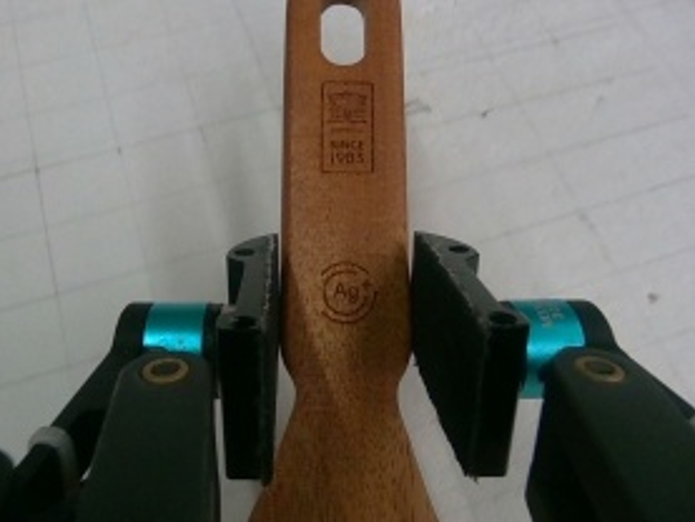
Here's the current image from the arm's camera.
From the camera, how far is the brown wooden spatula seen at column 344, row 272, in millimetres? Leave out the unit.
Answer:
88
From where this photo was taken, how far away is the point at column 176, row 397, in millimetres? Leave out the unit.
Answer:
61
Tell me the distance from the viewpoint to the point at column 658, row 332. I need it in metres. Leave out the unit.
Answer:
0.145
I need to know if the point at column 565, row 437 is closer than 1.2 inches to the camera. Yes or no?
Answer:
no
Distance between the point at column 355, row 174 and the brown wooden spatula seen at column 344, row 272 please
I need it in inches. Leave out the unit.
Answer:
0.6
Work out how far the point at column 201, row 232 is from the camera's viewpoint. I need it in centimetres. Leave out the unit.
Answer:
14.2
